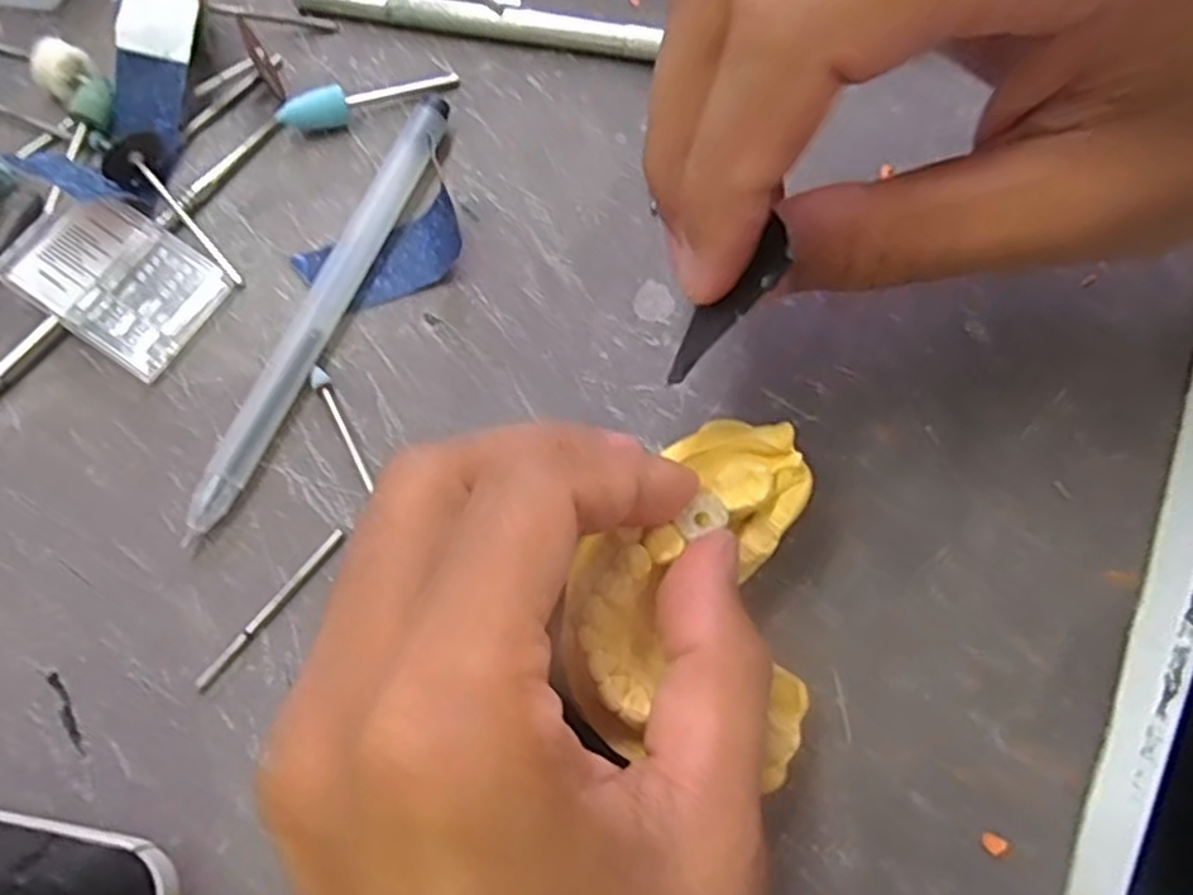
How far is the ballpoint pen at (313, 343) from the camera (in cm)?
20.0
